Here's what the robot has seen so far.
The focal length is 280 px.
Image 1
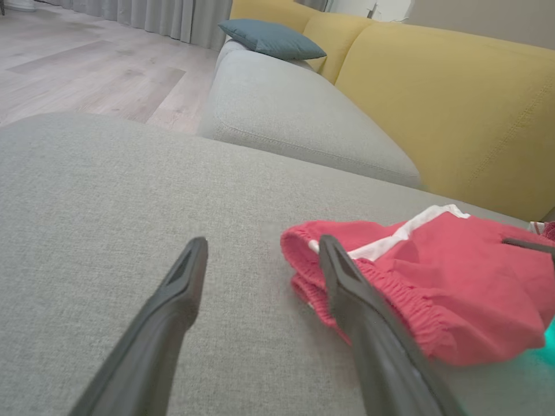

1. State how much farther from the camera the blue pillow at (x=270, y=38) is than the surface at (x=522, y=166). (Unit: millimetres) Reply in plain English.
The range offset of the blue pillow at (x=270, y=38) beyond the surface at (x=522, y=166) is 888 millimeters.
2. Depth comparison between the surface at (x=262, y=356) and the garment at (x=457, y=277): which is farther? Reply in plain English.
Given the surface at (x=262, y=356) and the garment at (x=457, y=277), the farther one from the lens is the garment at (x=457, y=277).
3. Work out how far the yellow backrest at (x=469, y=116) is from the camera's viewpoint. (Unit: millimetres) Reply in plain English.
In camera coordinates, the yellow backrest at (x=469, y=116) has a depth of 698 millimeters.
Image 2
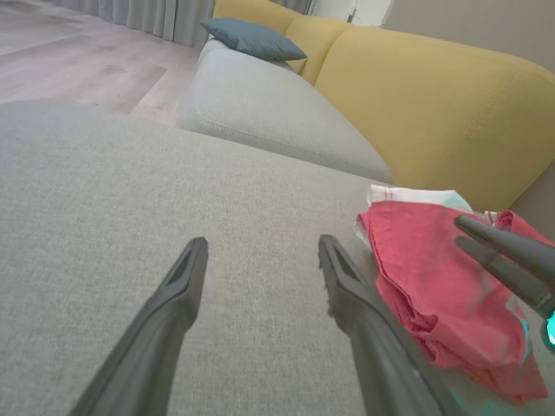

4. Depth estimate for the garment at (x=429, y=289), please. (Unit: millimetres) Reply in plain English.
The garment at (x=429, y=289) lies at roughly 230 millimeters from the camera.
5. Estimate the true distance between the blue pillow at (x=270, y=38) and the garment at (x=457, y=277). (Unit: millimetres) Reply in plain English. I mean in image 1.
The garment at (x=457, y=277) lies at a distance from the blue pillow at (x=270, y=38) of about 1640 millimeters.
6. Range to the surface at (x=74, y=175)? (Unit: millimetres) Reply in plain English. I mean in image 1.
The camera sees the surface at (x=74, y=175) at a depth of 254 millimeters.
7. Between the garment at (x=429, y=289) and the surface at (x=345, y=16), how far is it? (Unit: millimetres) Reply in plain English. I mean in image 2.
The real-world distance between the surface at (x=345, y=16) and the garment at (x=429, y=289) is approximately 2569 millimeters.
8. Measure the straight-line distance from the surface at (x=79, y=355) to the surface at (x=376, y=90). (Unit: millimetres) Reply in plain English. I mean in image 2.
Between the surface at (x=79, y=355) and the surface at (x=376, y=90), the distance is 1110 millimeters.
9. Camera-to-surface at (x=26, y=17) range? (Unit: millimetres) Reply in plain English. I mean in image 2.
Seen from the camera, the surface at (x=26, y=17) lies at a depth of 2044 millimeters.
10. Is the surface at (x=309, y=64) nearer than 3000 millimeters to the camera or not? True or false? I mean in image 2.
true
